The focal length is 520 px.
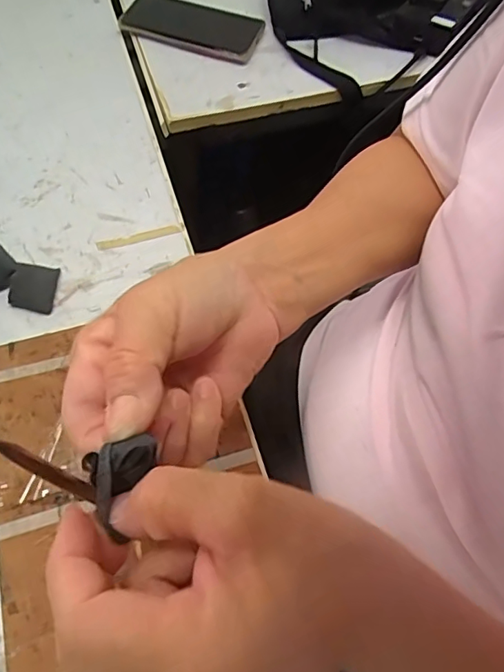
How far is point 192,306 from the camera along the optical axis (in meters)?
0.207

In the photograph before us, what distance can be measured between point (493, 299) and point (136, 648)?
189 millimetres

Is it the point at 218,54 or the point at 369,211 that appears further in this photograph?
the point at 218,54

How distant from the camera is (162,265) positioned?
451mm

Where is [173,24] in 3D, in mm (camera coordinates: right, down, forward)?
(-91, -361, 564)

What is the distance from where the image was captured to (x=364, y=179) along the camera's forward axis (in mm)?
307

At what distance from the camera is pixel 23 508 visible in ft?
1.141

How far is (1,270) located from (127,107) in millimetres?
229

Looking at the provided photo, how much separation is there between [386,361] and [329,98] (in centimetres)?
35.7

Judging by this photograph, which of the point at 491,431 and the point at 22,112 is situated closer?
the point at 491,431

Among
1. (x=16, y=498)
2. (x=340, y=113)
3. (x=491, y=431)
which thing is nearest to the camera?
(x=491, y=431)

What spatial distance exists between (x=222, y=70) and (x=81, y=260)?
27.6 centimetres

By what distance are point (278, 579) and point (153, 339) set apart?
90 millimetres

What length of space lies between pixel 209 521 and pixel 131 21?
59.0 cm

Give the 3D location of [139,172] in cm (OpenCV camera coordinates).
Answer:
(-11.1, -16.1, 49.2)

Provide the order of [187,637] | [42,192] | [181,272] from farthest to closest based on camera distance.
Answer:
[42,192]
[181,272]
[187,637]

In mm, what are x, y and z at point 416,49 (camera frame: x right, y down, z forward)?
(189, -329, 573)

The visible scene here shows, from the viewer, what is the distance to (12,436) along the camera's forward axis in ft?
1.204

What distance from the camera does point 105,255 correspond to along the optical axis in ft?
1.477

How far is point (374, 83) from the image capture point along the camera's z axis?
56.7cm

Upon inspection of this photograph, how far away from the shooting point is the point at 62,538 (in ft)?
0.519

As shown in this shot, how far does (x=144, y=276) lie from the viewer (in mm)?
446

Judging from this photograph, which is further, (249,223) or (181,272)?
(249,223)
